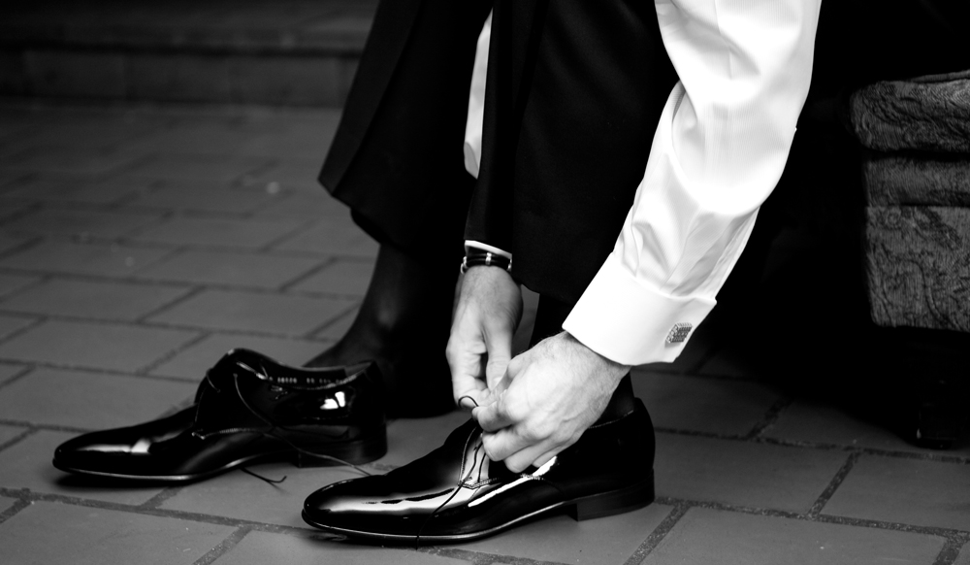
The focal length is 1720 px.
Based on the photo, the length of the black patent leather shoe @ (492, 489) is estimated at 29 centimeters.
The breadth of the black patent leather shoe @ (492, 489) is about 10 centimeters.
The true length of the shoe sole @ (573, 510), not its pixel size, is 30 centimeters.
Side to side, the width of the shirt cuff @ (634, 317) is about 7 centimeters.
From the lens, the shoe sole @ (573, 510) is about 147 centimeters away.
